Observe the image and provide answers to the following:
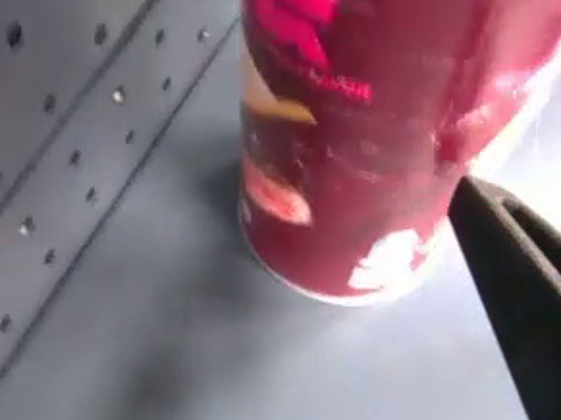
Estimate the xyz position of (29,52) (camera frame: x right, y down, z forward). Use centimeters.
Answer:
(-5.8, -3.7, 13.9)

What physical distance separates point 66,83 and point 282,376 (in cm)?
9.8

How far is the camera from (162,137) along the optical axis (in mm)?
208

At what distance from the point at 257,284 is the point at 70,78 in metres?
0.080

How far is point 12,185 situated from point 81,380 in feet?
0.188

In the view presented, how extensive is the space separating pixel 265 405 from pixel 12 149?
0.310 feet

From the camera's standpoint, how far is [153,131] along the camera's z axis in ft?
0.700

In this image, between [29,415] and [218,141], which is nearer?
[29,415]

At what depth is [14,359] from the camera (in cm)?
16.7

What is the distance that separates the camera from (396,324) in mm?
188

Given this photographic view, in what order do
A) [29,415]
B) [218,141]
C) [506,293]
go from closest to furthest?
[506,293], [29,415], [218,141]

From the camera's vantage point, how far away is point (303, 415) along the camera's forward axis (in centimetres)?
17.1

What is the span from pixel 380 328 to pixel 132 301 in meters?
0.072

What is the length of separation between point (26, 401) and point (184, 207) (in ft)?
0.250

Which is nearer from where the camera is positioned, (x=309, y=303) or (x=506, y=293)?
(x=506, y=293)

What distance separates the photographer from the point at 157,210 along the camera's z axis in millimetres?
197

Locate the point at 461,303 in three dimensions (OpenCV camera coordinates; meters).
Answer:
(0.051, 0.027, 0.195)

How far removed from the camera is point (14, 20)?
0.427 ft

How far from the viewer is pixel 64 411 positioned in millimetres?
161

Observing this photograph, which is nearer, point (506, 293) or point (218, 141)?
point (506, 293)

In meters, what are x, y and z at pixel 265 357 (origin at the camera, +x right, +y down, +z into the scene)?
(-0.005, 0.042, 0.178)

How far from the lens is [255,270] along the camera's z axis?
19.1 centimetres

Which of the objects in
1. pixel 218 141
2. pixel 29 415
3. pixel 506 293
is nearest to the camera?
pixel 506 293
